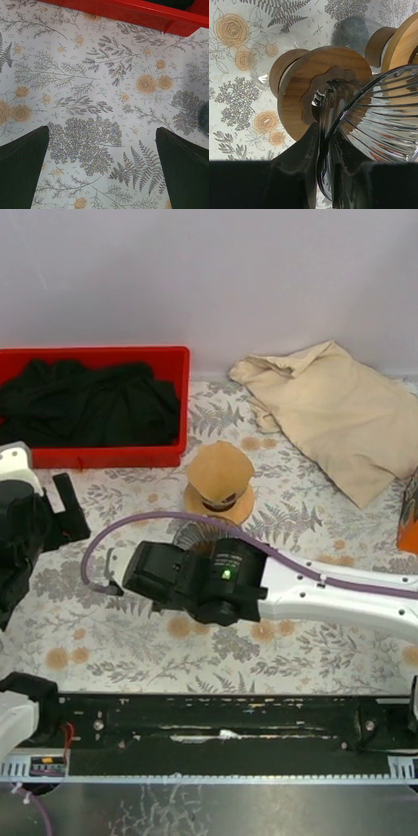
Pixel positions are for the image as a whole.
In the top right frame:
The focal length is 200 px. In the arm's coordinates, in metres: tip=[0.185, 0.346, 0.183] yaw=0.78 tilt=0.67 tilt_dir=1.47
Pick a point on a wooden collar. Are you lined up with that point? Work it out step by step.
Wooden collar: pixel (312, 86)
Spot straight below the gripper: (305, 107)
Offset right in the image ≈ 0.008 m
Offset up in the image ≈ 0.018 m
Image right, in the arm's axes = (cos(yaw), sin(yaw)) = (cos(0.78), sin(0.78)) = (0.711, 0.703)
Image up, in the arm's axes = (-sin(yaw), cos(yaw)) = (-0.703, 0.711)
Move = offset right × image right + offset up × image up = 0.008 × (0.711, 0.703) + 0.018 × (-0.703, 0.711) = (-0.007, 0.018) m
Goal = tip + move = (0.185, 0.346) + (-0.007, 0.018) = (0.178, 0.364) m
Distance to move = √((-0.007)² + 0.018²) = 0.019 m
Lined up (within 0.02 m)? 0.019 < 0.02, so yes
